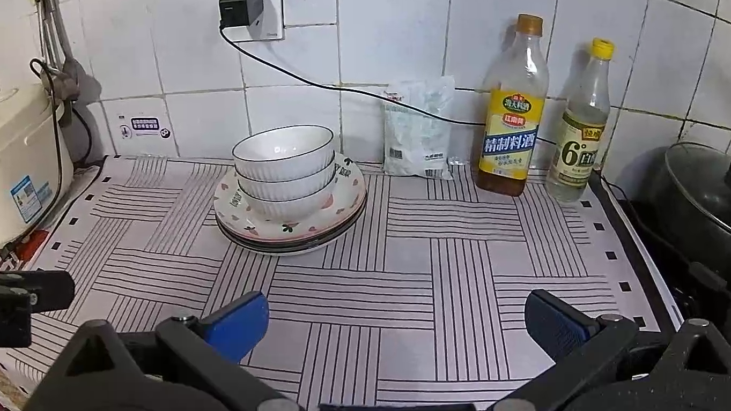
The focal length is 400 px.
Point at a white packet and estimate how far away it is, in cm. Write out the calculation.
Position in the image: (419, 133)
Edge pixels: (417, 175), (419, 81)
Apparent size = sqrt((419 - 417)^2 + (175 - 81)^2) = 94 px
True size ≈ 13.7 cm
Depth = focal length * true size / apparent size = 400 * 13.7 / 94 = 58.3 cm
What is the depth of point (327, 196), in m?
0.48
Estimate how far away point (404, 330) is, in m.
0.40
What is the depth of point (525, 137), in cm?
52.4
